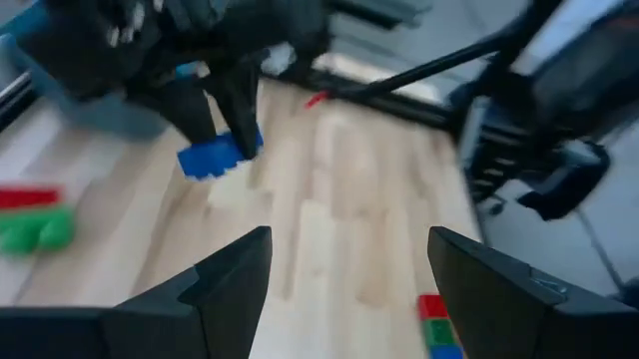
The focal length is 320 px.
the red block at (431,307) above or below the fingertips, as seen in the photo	Below.
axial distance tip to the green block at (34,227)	198 mm.
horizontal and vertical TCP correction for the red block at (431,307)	Right 134 mm, then down 246 mm.
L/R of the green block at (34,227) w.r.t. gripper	Left.
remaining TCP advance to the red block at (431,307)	248 mm.
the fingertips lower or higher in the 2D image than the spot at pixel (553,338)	Higher.
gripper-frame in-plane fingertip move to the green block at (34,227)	Left 310 mm, then down 102 mm.
